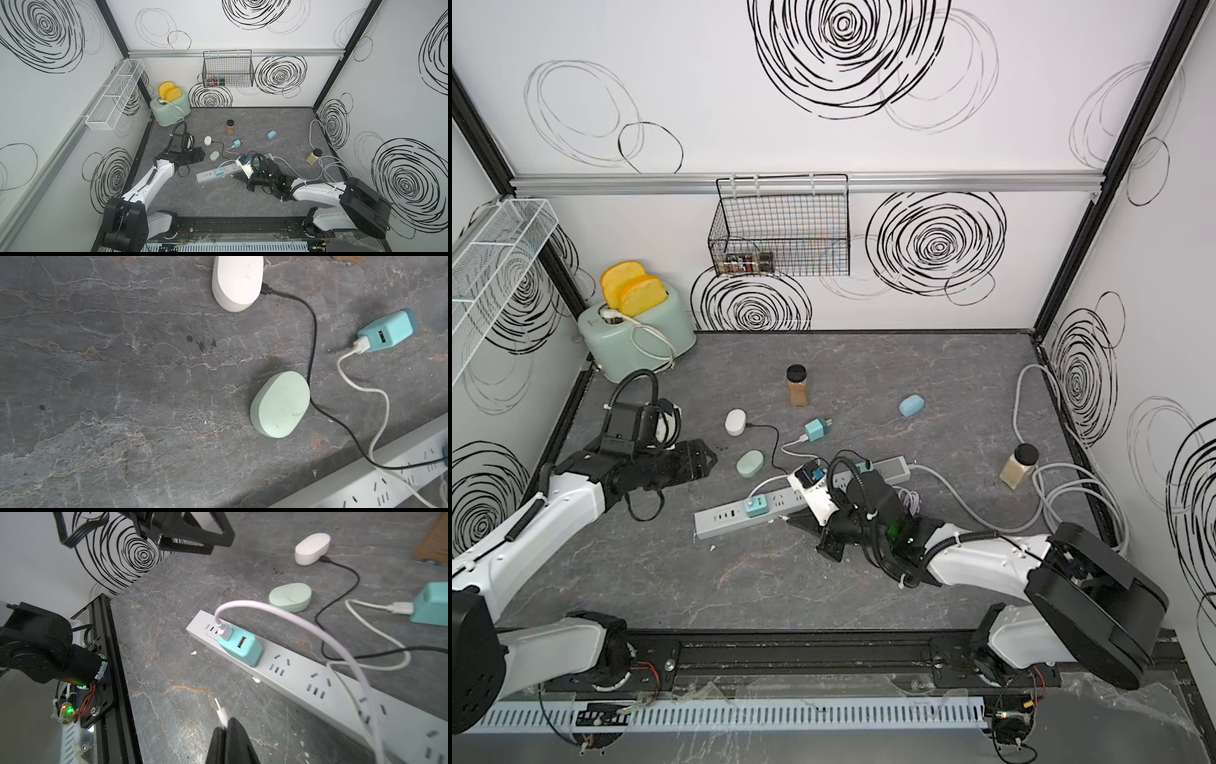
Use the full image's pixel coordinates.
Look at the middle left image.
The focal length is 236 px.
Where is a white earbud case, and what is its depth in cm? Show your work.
Location: (237, 270)
Edge pixels: (213, 268), (262, 275)
Size in the image = √((262 - 213)² + (275 - 268)²) = 49 px
Real size ≈ 4.2 cm
Distance = focal length · real size / size in the image = 236 · 4.2 / 49 = 20.2 cm
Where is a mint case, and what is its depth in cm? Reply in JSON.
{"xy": [281, 404], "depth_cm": 19.8}
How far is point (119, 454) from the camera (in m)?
0.172
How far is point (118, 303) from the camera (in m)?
0.178
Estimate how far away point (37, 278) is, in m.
0.160
